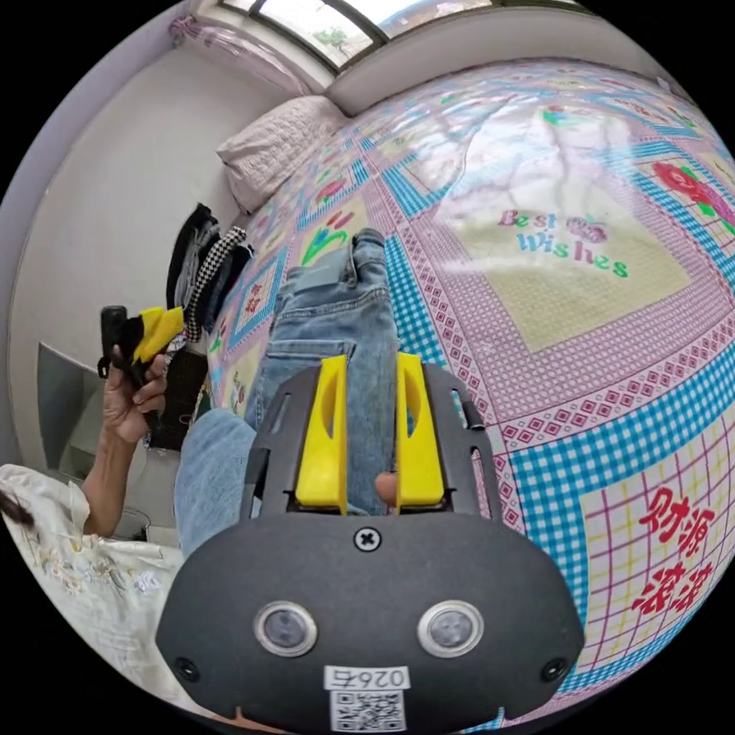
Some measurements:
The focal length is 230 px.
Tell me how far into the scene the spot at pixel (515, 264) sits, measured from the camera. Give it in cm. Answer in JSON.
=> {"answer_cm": 16.1}
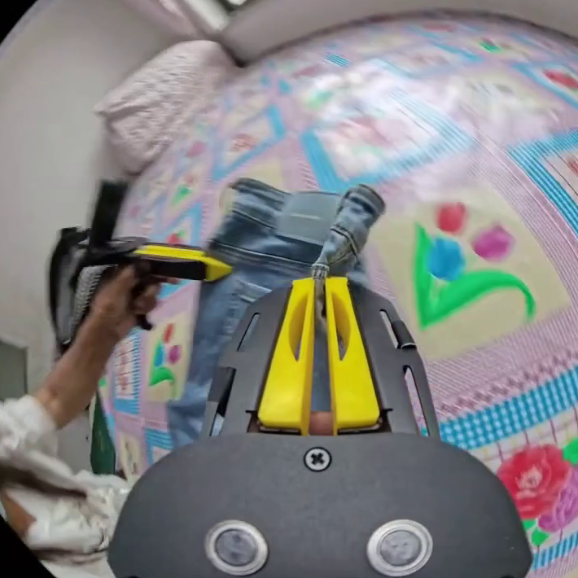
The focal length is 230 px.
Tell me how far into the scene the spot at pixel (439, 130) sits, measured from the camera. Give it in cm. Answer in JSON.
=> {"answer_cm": 22.1}
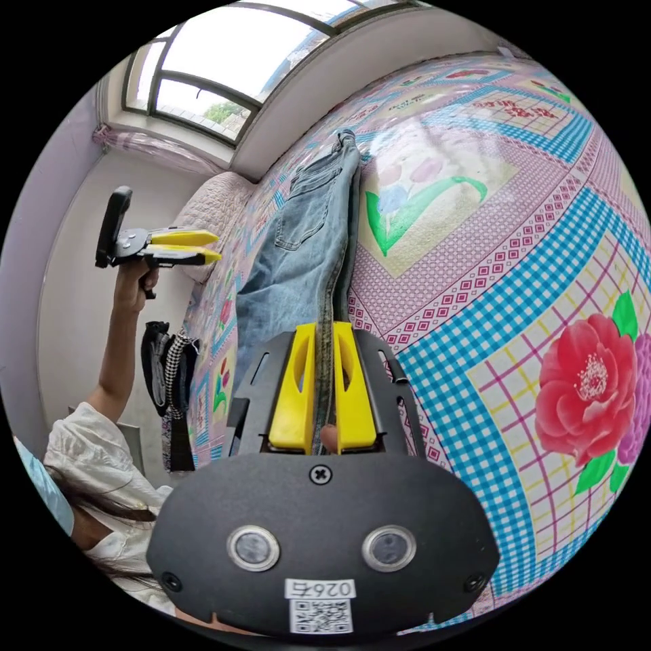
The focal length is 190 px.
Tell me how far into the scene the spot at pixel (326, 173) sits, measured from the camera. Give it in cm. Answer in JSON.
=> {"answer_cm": 24.9}
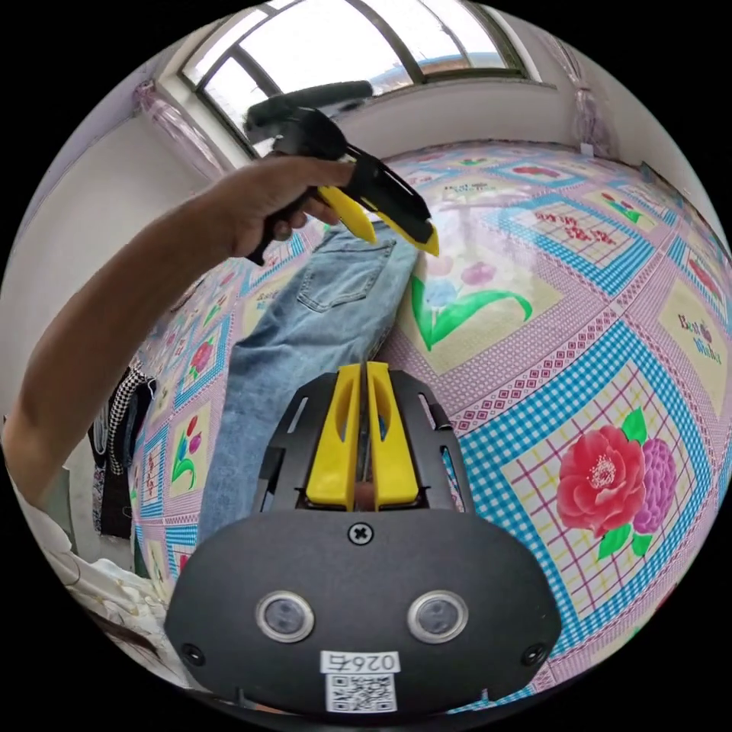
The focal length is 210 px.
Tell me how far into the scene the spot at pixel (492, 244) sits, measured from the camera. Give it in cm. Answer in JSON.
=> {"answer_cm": 21.8}
